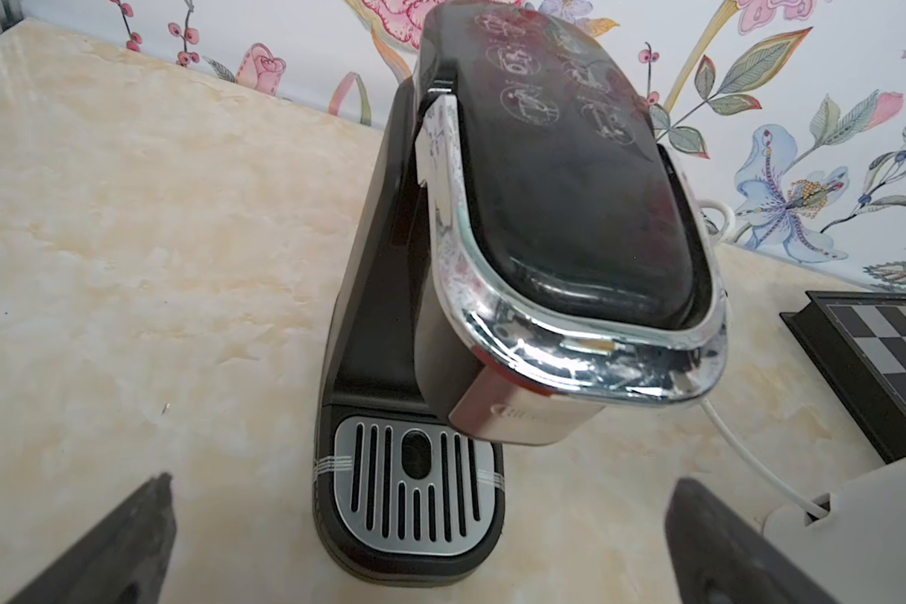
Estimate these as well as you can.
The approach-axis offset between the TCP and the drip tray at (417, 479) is 14.1 centimetres.
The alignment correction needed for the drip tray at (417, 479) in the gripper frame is 0.3 centimetres to the left and 17.2 centimetres down.
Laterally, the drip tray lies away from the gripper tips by 0.3 centimetres to the left.
